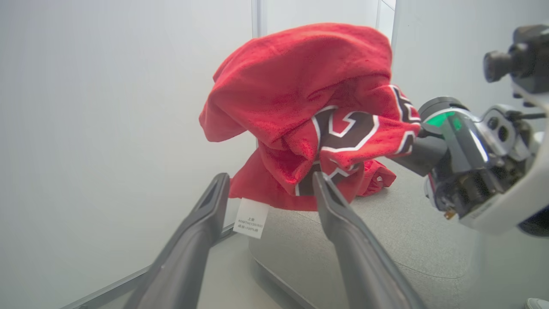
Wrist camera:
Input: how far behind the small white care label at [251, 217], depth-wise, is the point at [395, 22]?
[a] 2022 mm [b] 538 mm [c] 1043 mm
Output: [c] 1043 mm
